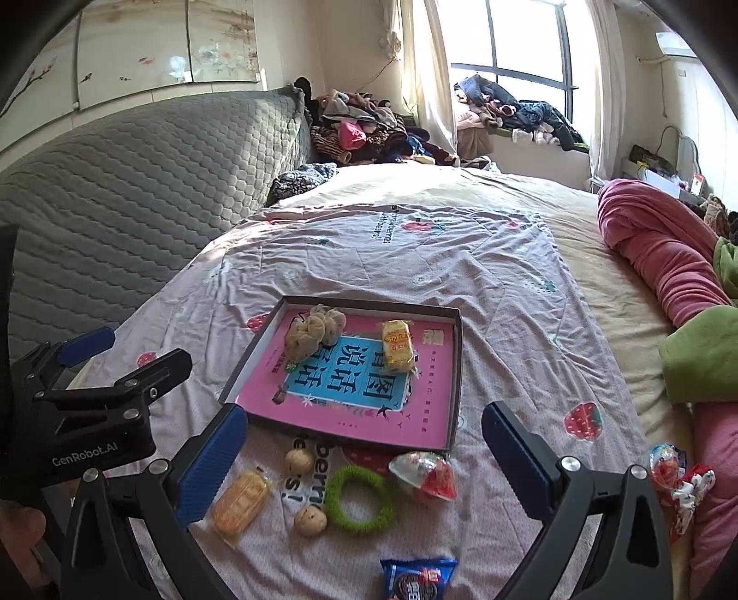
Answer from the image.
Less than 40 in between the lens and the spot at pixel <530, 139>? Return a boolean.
False
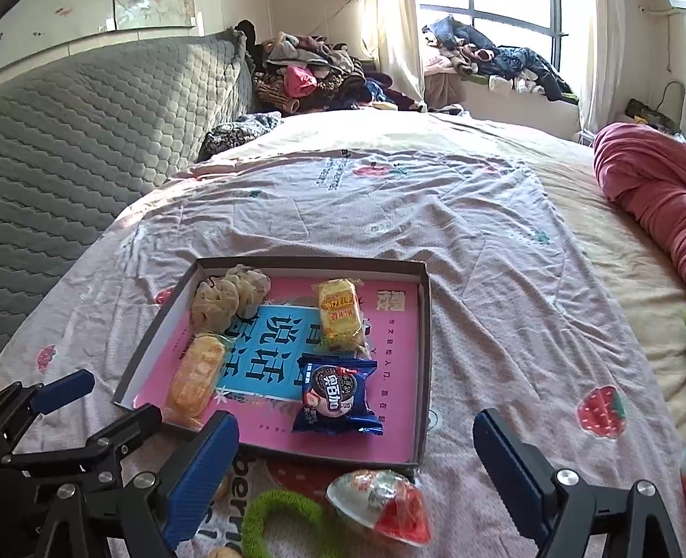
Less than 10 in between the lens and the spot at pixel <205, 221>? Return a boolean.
False
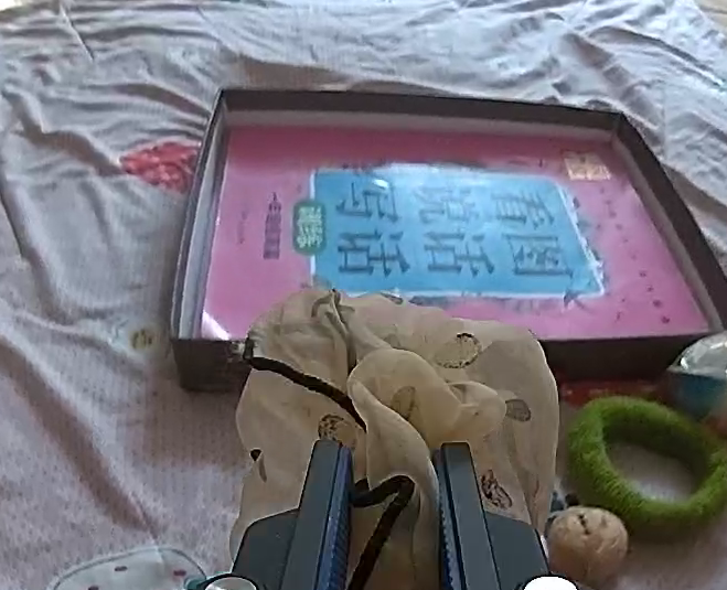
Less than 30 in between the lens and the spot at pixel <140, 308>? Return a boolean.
True
